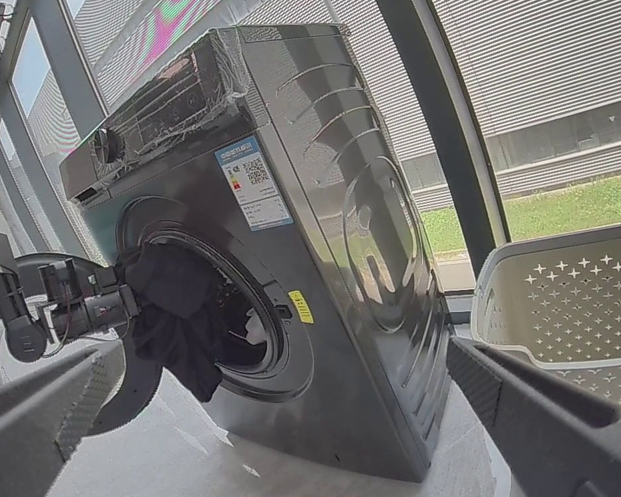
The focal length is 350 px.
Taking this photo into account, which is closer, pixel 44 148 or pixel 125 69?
pixel 125 69

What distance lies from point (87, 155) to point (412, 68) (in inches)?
25.27

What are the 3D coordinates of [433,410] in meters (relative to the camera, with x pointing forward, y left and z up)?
(0.692, -0.251, -0.338)

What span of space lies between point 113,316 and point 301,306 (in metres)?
0.309

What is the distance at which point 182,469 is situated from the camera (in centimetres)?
88.3

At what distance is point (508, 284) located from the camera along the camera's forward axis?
62.2cm

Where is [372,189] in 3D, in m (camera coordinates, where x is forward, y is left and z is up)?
(0.559, -0.102, 0.094)

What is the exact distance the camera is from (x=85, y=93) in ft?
4.467

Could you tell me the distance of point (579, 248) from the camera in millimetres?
530

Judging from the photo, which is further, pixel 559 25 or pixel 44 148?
pixel 44 148

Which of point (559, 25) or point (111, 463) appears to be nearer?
point (559, 25)

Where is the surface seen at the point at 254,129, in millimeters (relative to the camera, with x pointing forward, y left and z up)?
(358, 60, 127)

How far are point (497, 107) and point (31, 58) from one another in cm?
264.5

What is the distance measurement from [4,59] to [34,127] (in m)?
0.602

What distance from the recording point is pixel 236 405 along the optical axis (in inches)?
31.20

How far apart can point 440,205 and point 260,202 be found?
0.598m

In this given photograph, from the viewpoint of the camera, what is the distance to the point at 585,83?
1.818ft

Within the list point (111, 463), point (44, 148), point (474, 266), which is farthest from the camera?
point (44, 148)

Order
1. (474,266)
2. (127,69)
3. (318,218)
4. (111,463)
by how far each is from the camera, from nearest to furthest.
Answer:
1. (318,218)
2. (474,266)
3. (111,463)
4. (127,69)

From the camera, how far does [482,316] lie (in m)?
0.532

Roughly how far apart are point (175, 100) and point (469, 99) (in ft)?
1.973

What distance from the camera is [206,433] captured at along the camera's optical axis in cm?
98.7

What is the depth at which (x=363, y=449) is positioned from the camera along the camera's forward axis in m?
0.628
